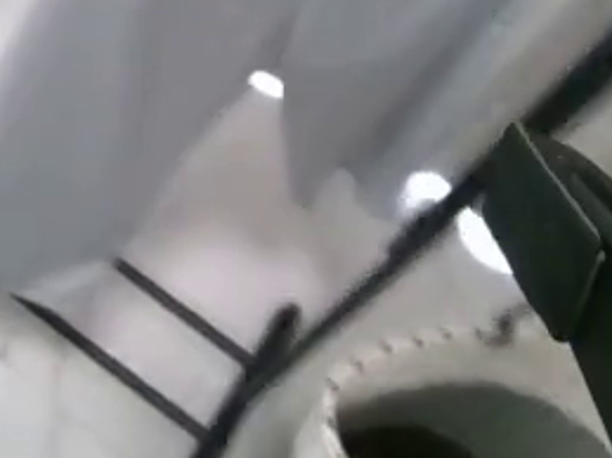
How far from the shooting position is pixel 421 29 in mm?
708

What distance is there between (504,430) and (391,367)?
11.49 inches

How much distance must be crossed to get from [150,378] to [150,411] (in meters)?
0.048

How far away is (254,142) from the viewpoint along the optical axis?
1.411 metres

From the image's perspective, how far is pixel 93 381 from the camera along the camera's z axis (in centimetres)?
104.3

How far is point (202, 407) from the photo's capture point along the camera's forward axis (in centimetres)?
109.9

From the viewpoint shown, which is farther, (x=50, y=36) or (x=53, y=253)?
(x=53, y=253)

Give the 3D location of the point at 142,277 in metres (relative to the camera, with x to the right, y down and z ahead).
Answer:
(-0.253, 0.076, 1.162)

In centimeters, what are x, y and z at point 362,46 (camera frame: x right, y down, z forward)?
(4.9, -17.0, 72.2)

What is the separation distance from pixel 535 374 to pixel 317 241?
516mm

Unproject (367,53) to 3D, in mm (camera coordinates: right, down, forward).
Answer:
(55, -166, 736)

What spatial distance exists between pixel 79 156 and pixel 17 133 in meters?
0.064

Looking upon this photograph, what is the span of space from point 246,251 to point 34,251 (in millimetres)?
553

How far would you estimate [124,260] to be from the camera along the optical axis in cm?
116.0

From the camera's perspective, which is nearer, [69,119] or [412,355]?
[69,119]

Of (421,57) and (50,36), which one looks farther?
(421,57)

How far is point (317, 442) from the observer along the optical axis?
0.705m

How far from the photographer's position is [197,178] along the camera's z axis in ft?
4.310

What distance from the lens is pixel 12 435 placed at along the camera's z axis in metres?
0.957

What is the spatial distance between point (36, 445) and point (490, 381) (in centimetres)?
56.0

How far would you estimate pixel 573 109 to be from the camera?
63.0 centimetres
